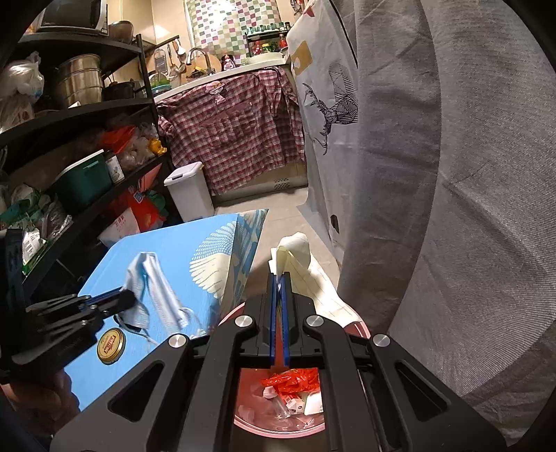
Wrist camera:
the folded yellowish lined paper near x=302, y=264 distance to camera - 13.8 centimeters.
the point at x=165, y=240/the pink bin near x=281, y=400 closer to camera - The pink bin near x=281, y=400.
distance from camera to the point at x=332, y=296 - 13.0 centimeters.
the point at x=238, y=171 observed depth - 122.6 centimeters.
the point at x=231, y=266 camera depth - 42.4 centimeters.
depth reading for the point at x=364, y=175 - 25.3 centimeters.
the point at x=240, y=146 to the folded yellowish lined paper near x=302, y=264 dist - 115.5 centimeters.
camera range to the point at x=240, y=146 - 115.8 centimeters.
